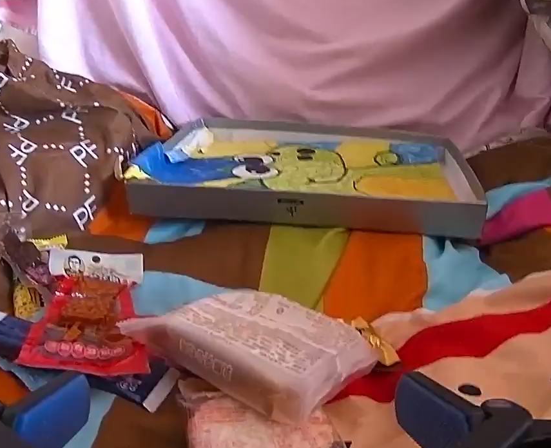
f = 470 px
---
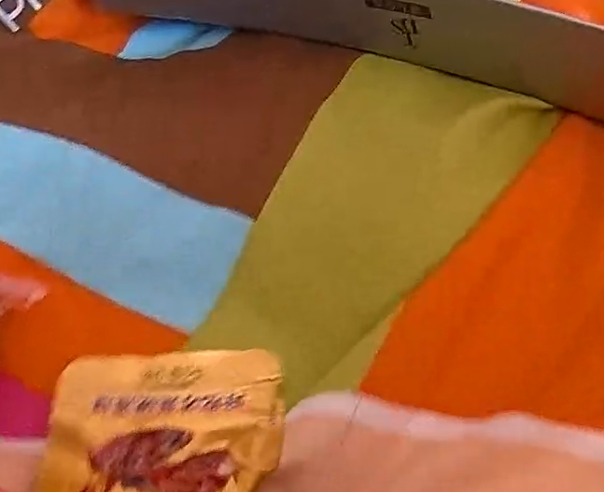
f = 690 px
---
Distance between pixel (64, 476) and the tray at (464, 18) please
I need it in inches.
6.7 inches
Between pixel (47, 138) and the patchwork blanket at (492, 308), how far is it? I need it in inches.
6.6 inches
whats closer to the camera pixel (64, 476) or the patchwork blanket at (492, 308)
Pixel (64, 476)
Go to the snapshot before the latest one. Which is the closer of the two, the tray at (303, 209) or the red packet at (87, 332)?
The red packet
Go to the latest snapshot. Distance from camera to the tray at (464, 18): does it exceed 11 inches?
No
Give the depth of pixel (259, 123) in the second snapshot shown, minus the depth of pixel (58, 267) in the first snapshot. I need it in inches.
-4.9 inches
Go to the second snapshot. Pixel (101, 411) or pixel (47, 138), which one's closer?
Pixel (101, 411)
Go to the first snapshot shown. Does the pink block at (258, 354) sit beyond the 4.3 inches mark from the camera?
Yes
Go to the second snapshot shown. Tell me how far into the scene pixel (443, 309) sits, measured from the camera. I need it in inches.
7.1 inches
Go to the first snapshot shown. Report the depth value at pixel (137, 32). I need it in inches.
25.5 inches
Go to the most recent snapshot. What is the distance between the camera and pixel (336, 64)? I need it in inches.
9.3 inches
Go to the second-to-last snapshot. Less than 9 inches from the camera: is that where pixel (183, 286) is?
No
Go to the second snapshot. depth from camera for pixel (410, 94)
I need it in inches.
8.6 inches
